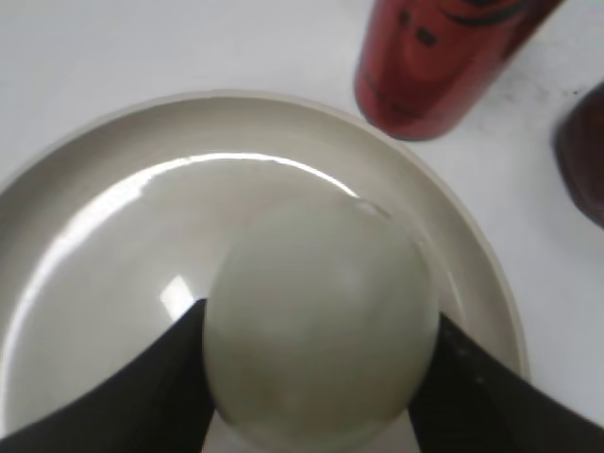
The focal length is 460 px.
Which is the more distant of point (401,345) and point (66,279)? Use a full sentence.
Answer:
Of the pair point (401,345) and point (66,279), the one farther out is point (66,279).
Next, the distance between point (199,111) and point (315,430). A rough figure will do. Tell me briefly.
Answer:
The estimated distance from point (315,430) to point (199,111) is 5 inches.
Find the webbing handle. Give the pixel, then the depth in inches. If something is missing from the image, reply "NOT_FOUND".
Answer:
NOT_FOUND
Quick one: point (277,287) or the plate at (85,180), which is farther out from the camera? Use a full sentence. If something is missing from the image, reply "NOT_FOUND".
Answer:
Between the plate at (85,180) and point (277,287), the more distant from the lens is the plate at (85,180).
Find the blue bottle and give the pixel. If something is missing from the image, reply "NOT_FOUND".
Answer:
NOT_FOUND
